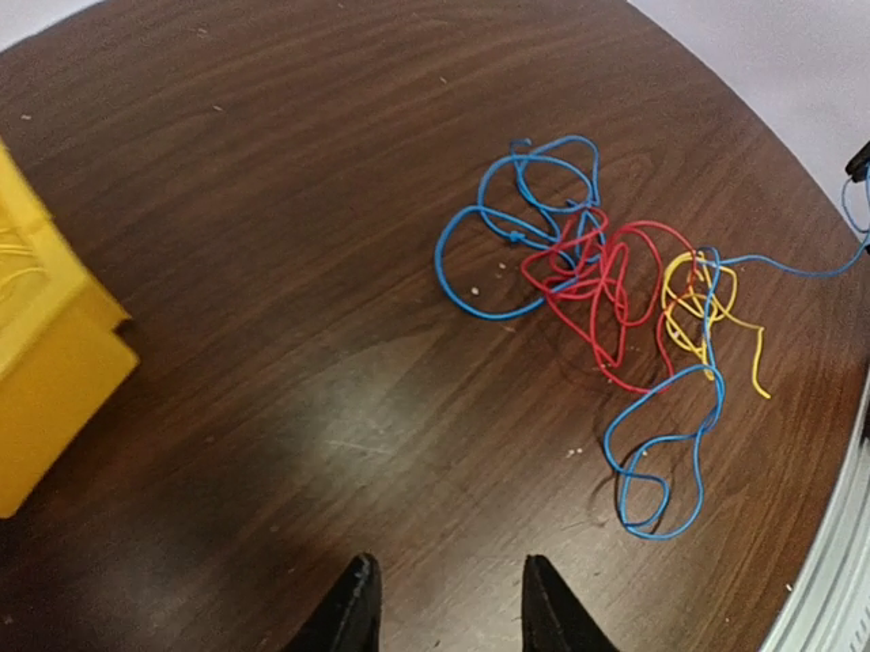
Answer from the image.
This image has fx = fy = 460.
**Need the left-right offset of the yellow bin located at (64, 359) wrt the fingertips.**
Left: 5.2 inches.

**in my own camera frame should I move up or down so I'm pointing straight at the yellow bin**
Up.

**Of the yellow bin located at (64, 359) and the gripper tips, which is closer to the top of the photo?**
The yellow bin located at (64, 359).

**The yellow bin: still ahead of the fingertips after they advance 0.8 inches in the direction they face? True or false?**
True.

